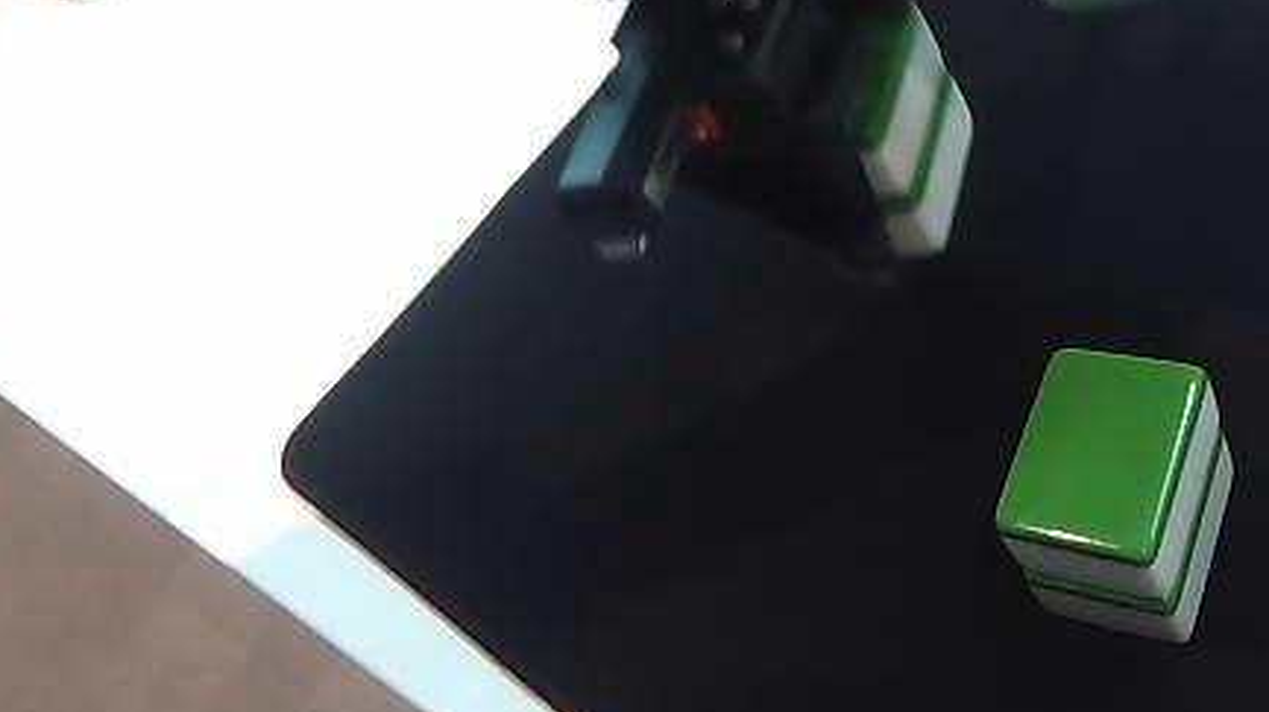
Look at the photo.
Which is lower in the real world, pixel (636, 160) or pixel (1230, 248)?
pixel (1230, 248)
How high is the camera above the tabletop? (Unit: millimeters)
284 mm
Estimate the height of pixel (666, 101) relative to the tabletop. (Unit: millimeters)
134 mm
